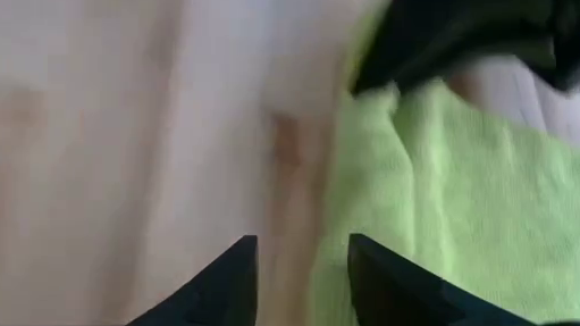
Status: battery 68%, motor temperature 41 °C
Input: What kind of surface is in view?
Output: A light wooden surface
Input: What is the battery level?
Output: 68%
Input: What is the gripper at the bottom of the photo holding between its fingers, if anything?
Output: It doesn't appear to be holding anything, as its fingers are apart.
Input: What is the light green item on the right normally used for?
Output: Wiping or drying things
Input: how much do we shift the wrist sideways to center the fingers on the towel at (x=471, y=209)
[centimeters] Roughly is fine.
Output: 9 centimetres to the right.
